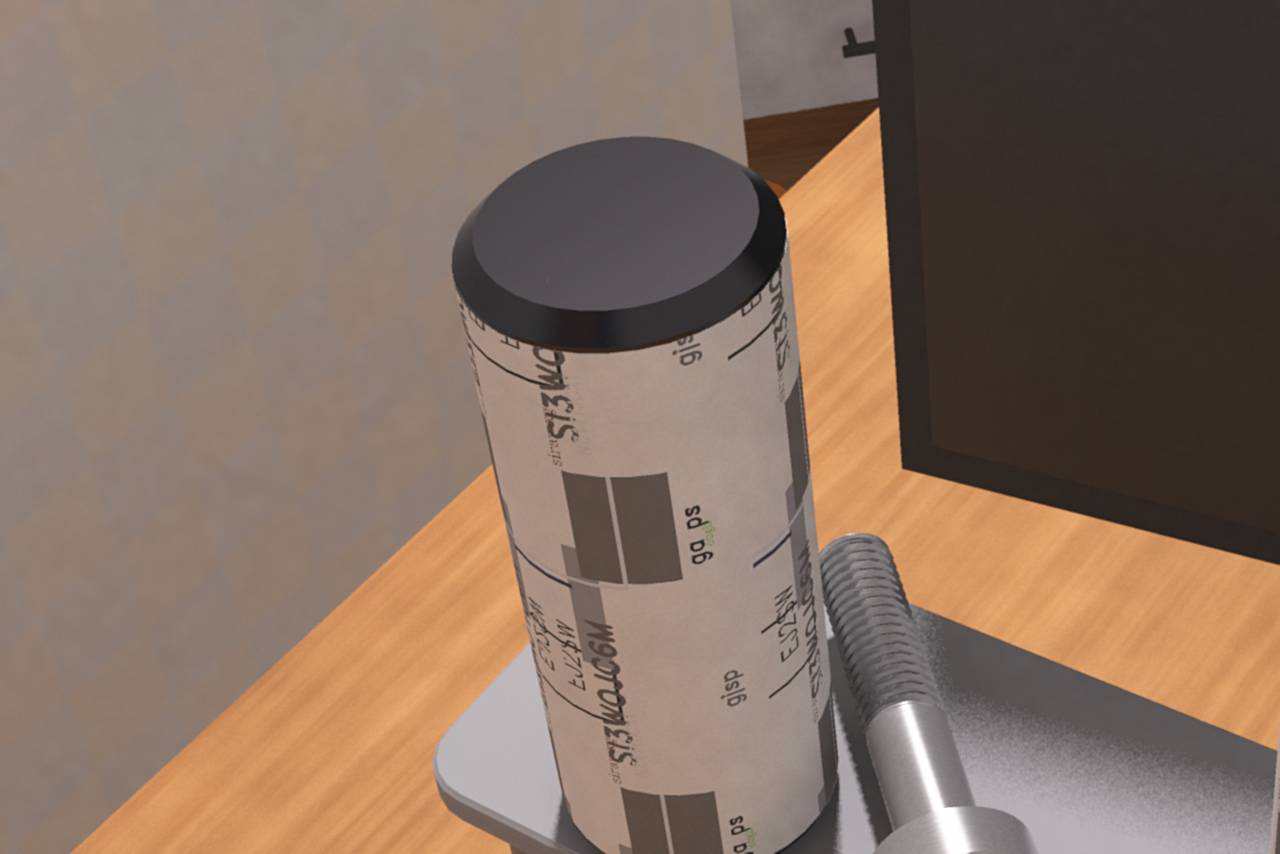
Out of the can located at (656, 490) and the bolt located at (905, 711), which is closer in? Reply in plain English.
The can, it seems.
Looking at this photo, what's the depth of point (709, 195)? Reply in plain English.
I'd estimate 38.5 cm.
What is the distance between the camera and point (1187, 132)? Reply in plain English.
The camera is 51.1 cm from point (1187, 132).
